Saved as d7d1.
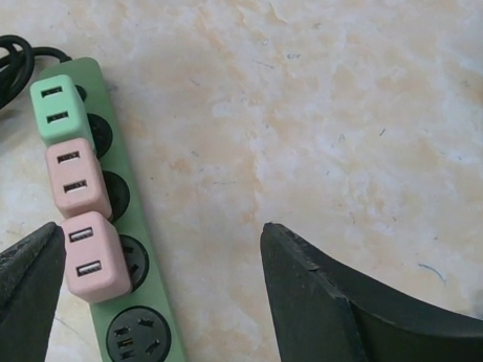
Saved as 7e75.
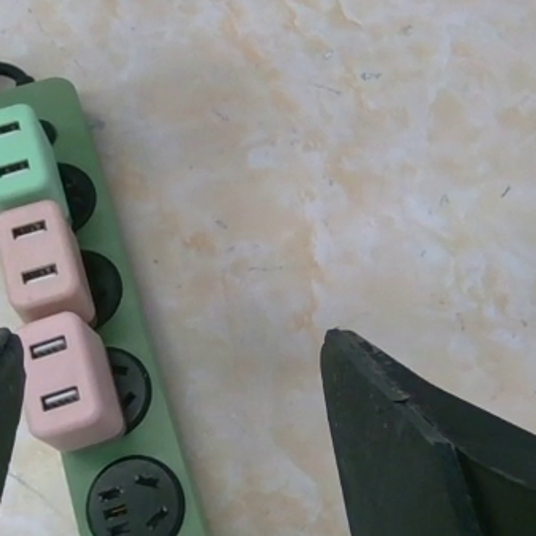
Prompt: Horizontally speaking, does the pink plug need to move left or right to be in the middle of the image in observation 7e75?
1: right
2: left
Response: 1: right

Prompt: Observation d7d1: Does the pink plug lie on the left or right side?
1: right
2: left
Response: 2: left

